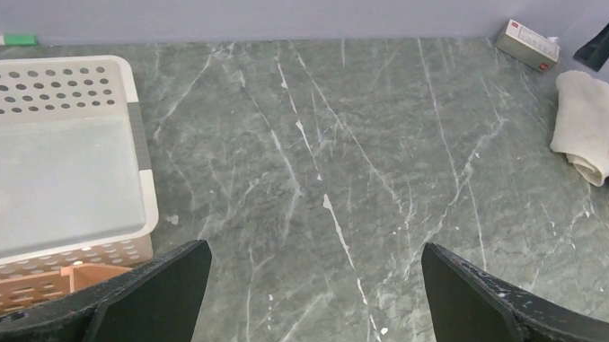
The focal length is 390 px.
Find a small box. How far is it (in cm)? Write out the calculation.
Position in the image: (528, 46)
Edge pixels: (501, 31), (556, 62)
Apparent size = √((556 − 501)² + (62 − 31)²) = 63 px
Actual size ≈ 11.7 cm
Distance from the camera = focal length × actual size / apparent size = 390 × 11.7 / 63 = 72.4 cm
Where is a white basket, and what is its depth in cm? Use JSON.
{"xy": [55, 200], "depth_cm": 39.4}
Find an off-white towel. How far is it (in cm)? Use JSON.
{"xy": [596, 125], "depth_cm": 62.1}
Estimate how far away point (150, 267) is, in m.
0.110
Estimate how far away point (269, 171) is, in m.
0.479
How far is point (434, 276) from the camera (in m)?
0.132
